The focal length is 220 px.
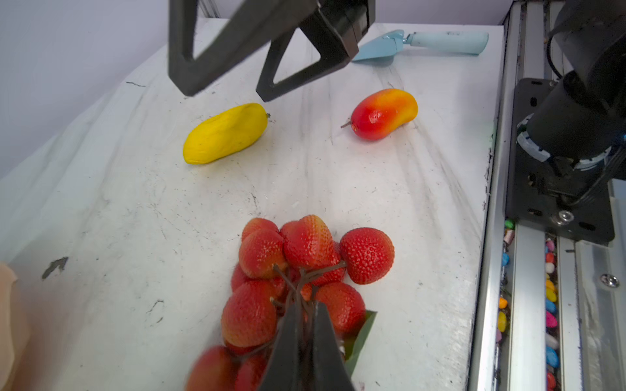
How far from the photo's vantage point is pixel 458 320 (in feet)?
0.576

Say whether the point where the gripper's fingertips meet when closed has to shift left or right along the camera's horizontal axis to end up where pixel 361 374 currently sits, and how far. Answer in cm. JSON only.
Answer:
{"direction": "right", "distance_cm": 4.2}

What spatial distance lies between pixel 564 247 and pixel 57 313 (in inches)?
19.85

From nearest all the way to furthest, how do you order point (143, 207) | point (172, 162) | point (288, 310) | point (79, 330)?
point (288, 310) → point (79, 330) → point (143, 207) → point (172, 162)

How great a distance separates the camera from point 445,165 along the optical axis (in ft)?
0.812

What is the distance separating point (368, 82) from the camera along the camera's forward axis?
0.345 meters

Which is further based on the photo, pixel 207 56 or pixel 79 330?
pixel 79 330

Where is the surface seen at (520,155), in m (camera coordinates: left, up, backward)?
(-0.221, 0.036, -0.229)

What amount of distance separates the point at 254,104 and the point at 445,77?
0.279 meters

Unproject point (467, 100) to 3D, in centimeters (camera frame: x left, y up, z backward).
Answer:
(-21.1, 11.3, -29.1)

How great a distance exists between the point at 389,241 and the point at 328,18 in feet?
0.487

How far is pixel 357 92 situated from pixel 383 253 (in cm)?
25.5

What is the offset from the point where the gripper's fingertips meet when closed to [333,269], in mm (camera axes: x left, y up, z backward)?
(-19, -2, -67)

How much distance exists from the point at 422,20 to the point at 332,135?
364 mm

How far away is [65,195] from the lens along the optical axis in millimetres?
336

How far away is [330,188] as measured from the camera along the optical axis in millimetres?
259

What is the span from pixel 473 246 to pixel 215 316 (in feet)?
0.815

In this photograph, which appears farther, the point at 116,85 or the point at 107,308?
the point at 116,85

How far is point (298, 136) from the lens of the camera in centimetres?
31.3

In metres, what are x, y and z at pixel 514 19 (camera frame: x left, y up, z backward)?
(-0.344, 0.270, -0.367)

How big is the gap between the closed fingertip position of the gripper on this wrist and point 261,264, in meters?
0.069

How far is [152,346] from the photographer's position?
0.677ft

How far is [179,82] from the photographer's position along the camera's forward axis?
112mm

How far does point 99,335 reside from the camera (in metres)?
0.220

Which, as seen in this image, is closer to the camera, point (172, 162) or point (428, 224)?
point (428, 224)

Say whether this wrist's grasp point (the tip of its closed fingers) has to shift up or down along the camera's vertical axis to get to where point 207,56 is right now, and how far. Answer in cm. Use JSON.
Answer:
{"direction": "up", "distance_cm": 10.9}

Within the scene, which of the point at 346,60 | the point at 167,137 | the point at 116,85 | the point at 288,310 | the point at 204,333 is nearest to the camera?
the point at 288,310
